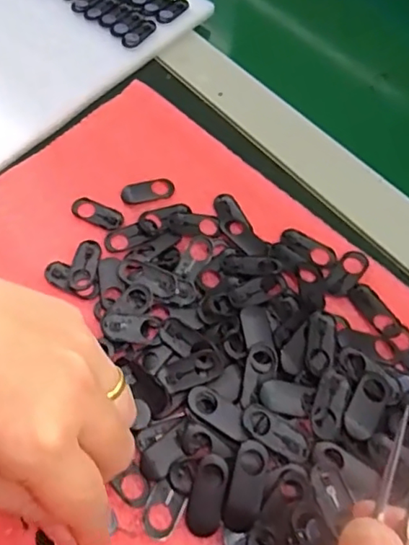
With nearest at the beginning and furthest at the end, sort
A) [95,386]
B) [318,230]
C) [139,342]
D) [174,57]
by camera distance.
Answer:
1. [95,386]
2. [139,342]
3. [318,230]
4. [174,57]

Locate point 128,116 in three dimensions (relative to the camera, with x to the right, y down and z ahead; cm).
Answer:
(-5.0, -10.3, 35.7)

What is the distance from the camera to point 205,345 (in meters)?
0.28

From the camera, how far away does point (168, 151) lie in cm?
34.6

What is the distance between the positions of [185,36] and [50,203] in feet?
0.57

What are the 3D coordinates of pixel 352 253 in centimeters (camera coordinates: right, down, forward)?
(8.0, -1.3, 32.7)

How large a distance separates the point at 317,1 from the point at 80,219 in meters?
0.55

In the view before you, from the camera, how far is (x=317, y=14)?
73.2 centimetres

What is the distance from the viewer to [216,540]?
26.3 centimetres

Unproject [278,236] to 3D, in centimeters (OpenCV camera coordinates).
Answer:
(4.0, -2.2, 32.8)

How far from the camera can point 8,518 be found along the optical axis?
0.26 m

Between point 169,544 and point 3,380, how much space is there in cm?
12.0

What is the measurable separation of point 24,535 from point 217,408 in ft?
0.32

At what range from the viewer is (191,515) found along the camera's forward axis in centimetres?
26.1

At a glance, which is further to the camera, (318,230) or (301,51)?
(301,51)

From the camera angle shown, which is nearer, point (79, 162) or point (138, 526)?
point (138, 526)

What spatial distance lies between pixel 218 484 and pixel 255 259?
0.364 feet

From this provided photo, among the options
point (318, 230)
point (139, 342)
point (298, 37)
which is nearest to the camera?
point (139, 342)

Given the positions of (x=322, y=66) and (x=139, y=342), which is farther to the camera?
(x=322, y=66)

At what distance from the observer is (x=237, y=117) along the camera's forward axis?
1.256ft

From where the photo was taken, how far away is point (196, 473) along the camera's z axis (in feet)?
0.87

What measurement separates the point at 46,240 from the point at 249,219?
0.12 meters

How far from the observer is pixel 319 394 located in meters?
0.28
